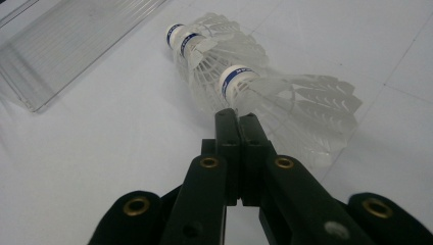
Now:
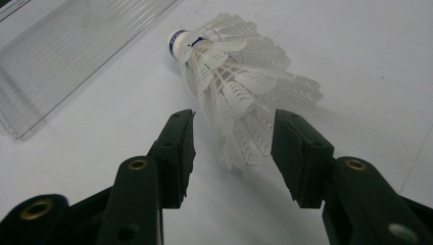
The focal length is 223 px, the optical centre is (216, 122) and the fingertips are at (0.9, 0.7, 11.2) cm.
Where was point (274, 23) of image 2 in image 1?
[257, 17]
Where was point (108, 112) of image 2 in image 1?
[112, 91]
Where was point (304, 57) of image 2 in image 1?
[279, 47]
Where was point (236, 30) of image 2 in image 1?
[223, 27]
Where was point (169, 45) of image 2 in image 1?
[166, 36]
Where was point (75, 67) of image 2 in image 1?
[82, 52]
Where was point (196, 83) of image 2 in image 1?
[189, 71]
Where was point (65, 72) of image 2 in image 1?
[74, 56]
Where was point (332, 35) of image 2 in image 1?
[304, 28]
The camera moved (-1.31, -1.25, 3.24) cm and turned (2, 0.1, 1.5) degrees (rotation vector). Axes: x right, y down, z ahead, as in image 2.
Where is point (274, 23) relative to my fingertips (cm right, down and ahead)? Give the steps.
Same point in image 1: (257, 17)
Lens distortion: small
Without the rotation = (257, 17) rotated by (-2, -0.1, -1.5) degrees = (253, 25)
Parallax in x = 253 - 274 = -21 px
Pixels from centre = 253 - 216 = 37 px
Depth = (focal length · move right - pixels from centre · move ahead) / parallax = (223 · (-1.31) - 37 · 3.24) / (-21) = (-292.13 - 119.88) / (-21) = -412.01 / (-21) = 19.6 cm
Right of the camera = (x - centre x) · depth / focal length = (274 - 216) · 19.6 / 223 = 5.1 cm
Down from the camera = (y - centre y) · depth / focal length = (23 - 122) · 19.6 / 223 = -8.7 cm
Offset = (right, down, depth) - fingertips = (5.1, -8.7, 19.6) - (0.9, 0.7, 11.2) = (4.2, -9.4, 8.4) cm
Between the fingers? no
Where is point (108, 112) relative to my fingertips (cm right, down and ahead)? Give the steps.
Same point in image 1: (112, 91)
Lens distortion: small, but the shift is too small to rely on once the turn is undone
Depth ≈ 18.7 cm
Right of the camera = (x - centre x) · depth / focal length = (108 - 216) · 18.7 / 223 = -9.1 cm
Down from the camera = (y - centre y) · depth / focal length = (112 - 122) · 18.7 / 223 = -0.8 cm
Offset = (right, down, depth) - fingertips = (-9.1, -0.8, 18.7) - (0.9, 0.7, 11.2) = (-10.0, -1.5, 7.5) cm
Between the fingers? no
